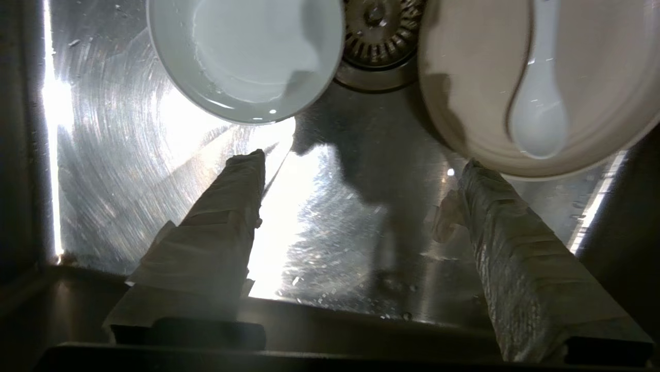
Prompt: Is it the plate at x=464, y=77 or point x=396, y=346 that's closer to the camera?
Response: the plate at x=464, y=77

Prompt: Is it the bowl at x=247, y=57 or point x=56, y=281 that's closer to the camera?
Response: the bowl at x=247, y=57

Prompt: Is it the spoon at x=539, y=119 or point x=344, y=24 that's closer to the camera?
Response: point x=344, y=24

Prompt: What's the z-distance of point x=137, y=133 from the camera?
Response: 10.8 inches

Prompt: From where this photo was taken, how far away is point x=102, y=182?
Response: 11.2 inches

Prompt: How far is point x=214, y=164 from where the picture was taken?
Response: 11.2 inches

